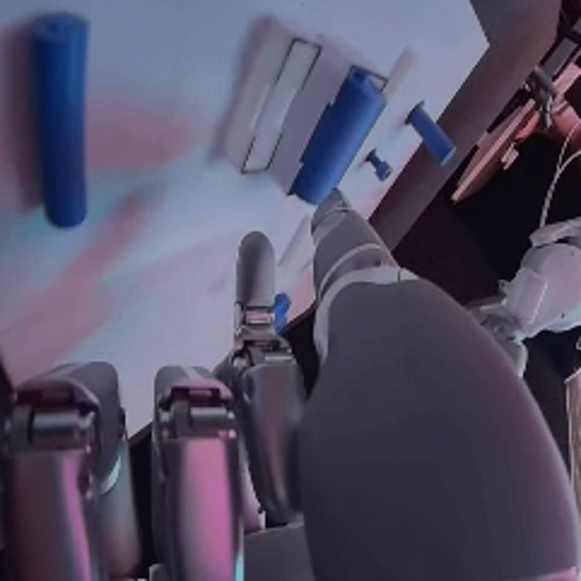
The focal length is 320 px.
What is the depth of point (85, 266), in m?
0.119
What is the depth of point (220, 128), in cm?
12.6
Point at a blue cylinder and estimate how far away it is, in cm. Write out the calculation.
Pixel: (341, 133)
Edge pixels: (300, 199), (372, 79)
Span in pixels = √((372 - 300)² + (199 - 79)²) = 140 px
True span ≈ 6.2 cm
Depth = focal length × true span / span in pixels = 320 × 6.2 / 140 = 14.2 cm
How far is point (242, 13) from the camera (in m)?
0.091
